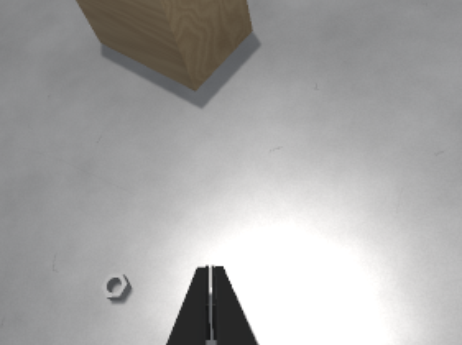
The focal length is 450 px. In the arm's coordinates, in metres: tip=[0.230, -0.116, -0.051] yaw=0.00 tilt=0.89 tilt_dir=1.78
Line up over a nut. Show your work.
Nut: at (120, 291)
Spot straight below the gripper: (217, 289)
Gap right in the image ≈ -0.037 m
Gap up in the image ≈ 0.001 m
Image right, in the arm's axes = (cos(yaw), sin(yaw)) = (cos(0.00), sin(0.00)) = (1.000, 0.000)
Image up, in the arm's axes = (-sin(yaw), cos(yaw)) = (0.000, 1.000)
Move = gap right * image right + gap up * image up = -0.037 * (1.000, 0.000) + 0.001 * (0.000, 1.000) = (-0.037, 0.001) m
Goal = tip + move = (0.230, -0.116) + (-0.037, 0.001) = (0.193, -0.115) m
Length of the move = sqrt((-0.037)^2 + 0.001^2) = 0.037 m
Lined up to begin with (within 0.02 m)? 0.037 >= 0.02, so no
